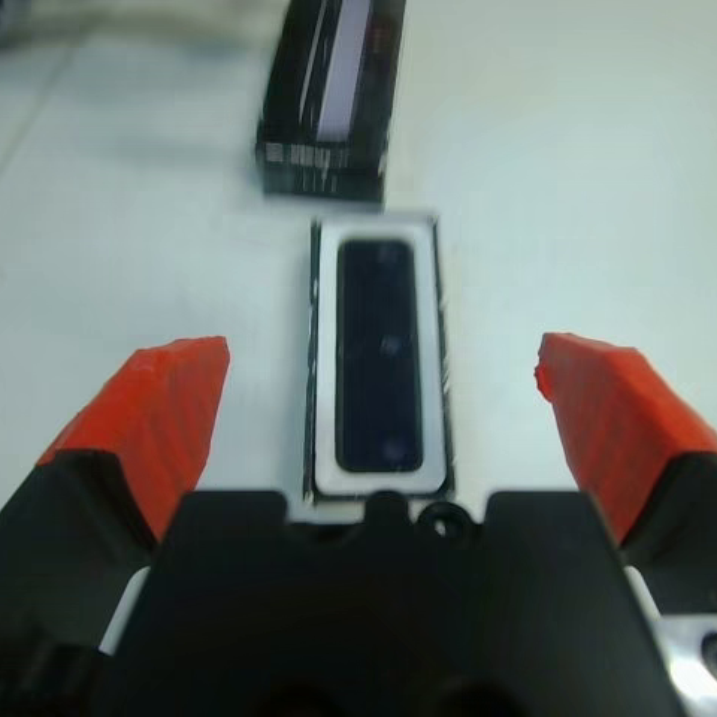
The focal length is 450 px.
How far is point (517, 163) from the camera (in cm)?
20.8
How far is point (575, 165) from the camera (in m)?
0.211
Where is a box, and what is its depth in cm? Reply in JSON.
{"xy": [318, 475], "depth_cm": 14.3}
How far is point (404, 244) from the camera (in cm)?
16.8
